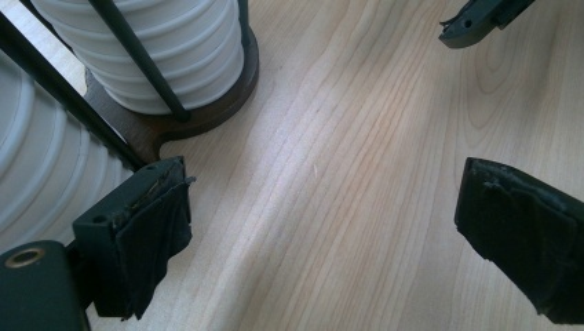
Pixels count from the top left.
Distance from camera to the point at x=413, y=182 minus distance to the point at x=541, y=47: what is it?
approximately -1.8in
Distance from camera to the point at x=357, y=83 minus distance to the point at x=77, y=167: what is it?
approximately 3.4in
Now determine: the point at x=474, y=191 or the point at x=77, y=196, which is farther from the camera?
the point at x=77, y=196
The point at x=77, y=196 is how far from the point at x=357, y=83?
approximately 6.5in
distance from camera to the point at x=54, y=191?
approximately 4.0in
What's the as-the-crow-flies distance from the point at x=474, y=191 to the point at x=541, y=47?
approximately 8.3in
